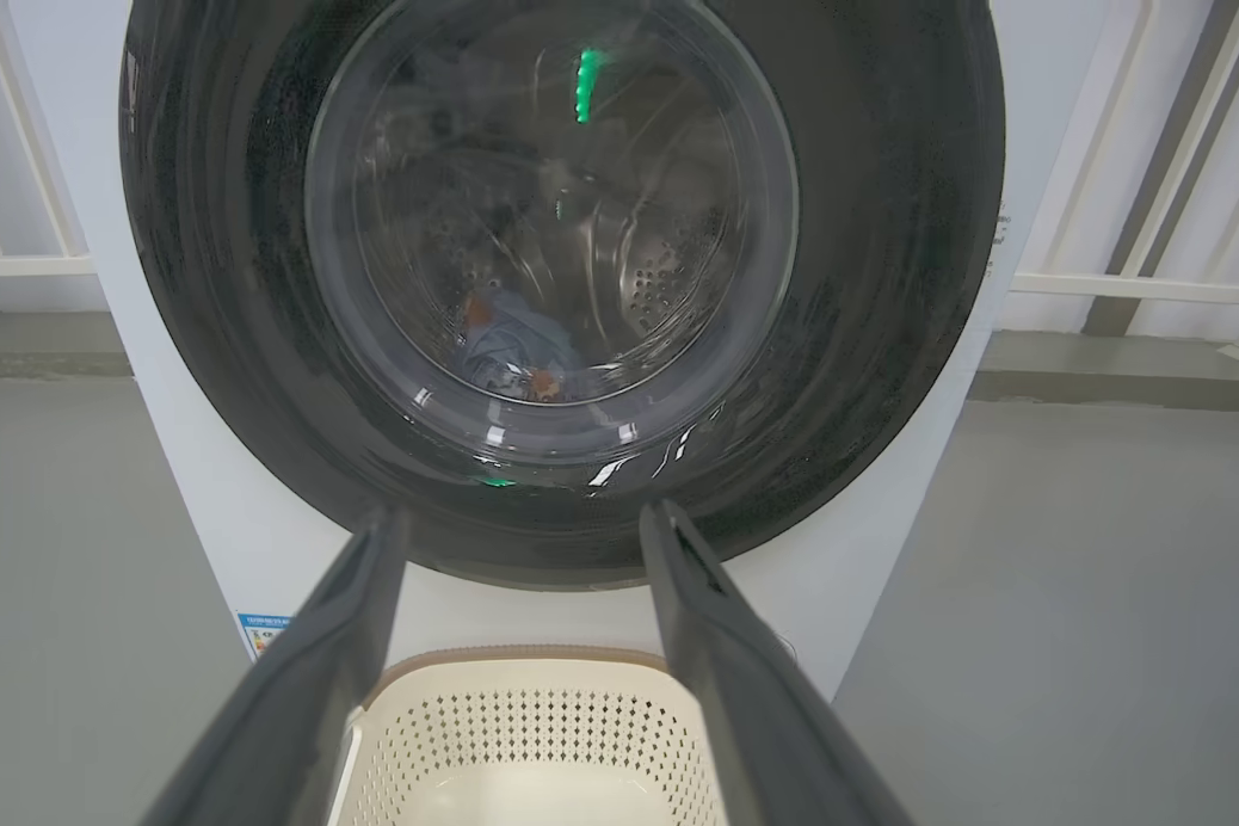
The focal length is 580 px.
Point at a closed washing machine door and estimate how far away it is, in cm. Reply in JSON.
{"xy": [852, 300], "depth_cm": 31.9}
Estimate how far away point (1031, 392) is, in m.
1.153
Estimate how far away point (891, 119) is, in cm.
26.9
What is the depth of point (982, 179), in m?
0.273
